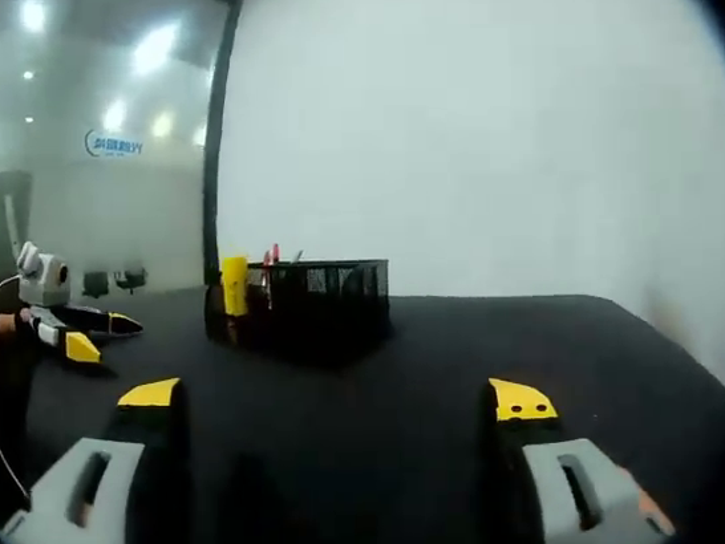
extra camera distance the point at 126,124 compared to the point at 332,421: 46.7cm.
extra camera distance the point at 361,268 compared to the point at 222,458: 19.7cm.
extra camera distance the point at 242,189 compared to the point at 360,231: 21.3cm.
